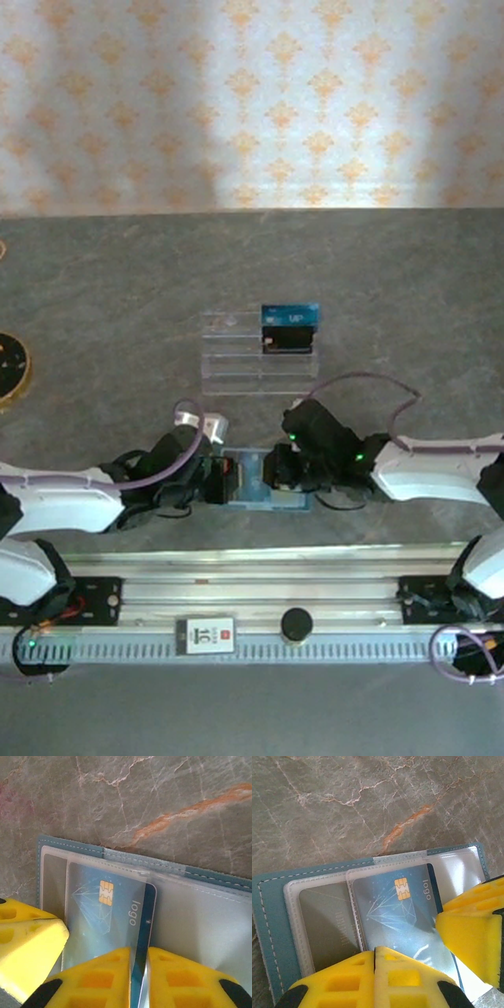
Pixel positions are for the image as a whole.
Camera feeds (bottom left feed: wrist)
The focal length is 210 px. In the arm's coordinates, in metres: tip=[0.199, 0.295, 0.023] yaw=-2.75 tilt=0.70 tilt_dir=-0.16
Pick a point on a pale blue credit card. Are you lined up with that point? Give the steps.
Pale blue credit card: pixel (108, 913)
Where the gripper would land if lowered straight down: (141, 956)
Error right in the picture ≈ -0.019 m
Error up in the picture ≈ 0.017 m
Picture right, in the arm's axes = (cos(yaw), sin(yaw)) = (cos(-2.75), sin(-2.75)) = (-0.924, -0.382)
Picture up, in the arm's axes = (-sin(yaw), cos(yaw)) = (0.382, -0.924)
Move = error right × picture right + error up × picture up = -0.019 × (-0.924, -0.382) + 0.017 × (0.382, -0.924) = (0.024, -0.008) m
New position = tip + move = (0.199, 0.295) + (0.024, -0.008) = (0.223, 0.287) m
Length of the move = √(0.024² + (-0.008)²) = 0.025 m
Lined up (within 0.02 m)? 0.025 ≥ 0.02, so no
